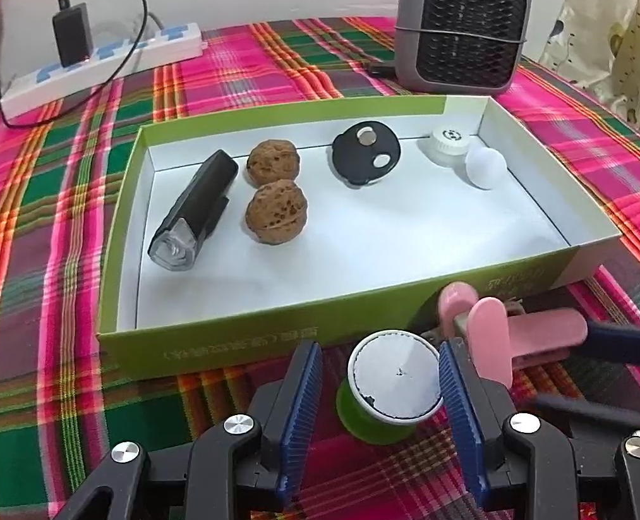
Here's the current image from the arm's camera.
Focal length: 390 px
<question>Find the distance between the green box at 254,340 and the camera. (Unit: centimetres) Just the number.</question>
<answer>13.9</answer>
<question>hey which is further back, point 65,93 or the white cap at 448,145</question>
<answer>point 65,93</answer>
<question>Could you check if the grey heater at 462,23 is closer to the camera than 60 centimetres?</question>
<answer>yes</answer>
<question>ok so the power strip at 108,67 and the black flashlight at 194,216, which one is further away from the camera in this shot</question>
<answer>power strip</answer>
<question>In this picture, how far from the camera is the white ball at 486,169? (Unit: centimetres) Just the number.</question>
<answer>21.6</answer>
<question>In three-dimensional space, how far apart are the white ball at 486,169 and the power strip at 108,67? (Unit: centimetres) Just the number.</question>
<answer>38.8</answer>
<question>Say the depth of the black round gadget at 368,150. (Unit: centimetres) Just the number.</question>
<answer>21.8</answer>
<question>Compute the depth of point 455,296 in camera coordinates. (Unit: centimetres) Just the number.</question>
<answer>13.3</answer>
